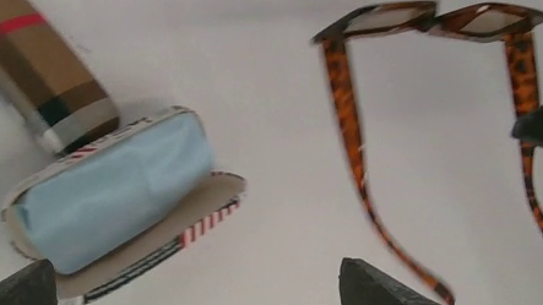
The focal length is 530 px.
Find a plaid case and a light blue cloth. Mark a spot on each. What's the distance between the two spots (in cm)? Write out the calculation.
Plaid case: pixel (33, 66), depth: about 37.1 cm
Light blue cloth: pixel (87, 210), depth: about 36.2 cm
Gap across the image: about 10.9 cm
Depth gap = 37.1 - 36.2 = 0.9 cm
Total distance = sqrt(gap across the image^2 + depth gap^2) = sqrt(10.9^2 + 0.9^2) = 10.9 cm
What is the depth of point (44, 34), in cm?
38.6
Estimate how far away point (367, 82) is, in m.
0.507
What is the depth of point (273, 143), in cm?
45.3
